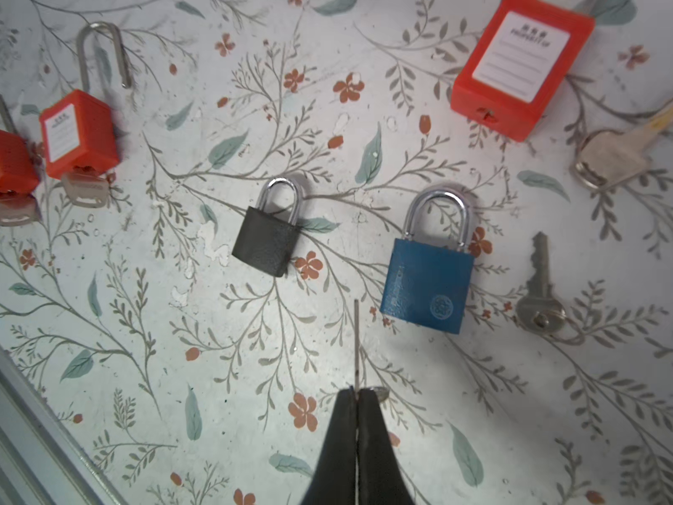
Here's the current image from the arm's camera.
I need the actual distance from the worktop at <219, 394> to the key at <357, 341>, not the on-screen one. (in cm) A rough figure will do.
~9 centimeters
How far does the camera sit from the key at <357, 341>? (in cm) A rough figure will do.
~15 centimeters
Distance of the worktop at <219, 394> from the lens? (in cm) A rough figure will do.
~18 centimeters
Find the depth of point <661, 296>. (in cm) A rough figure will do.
~11 centimeters
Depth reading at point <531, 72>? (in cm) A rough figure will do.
~11 centimeters
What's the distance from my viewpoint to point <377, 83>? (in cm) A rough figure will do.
~15 centimeters
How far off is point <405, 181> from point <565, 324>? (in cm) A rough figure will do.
~9 centimeters
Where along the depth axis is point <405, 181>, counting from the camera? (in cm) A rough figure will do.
~14 centimeters
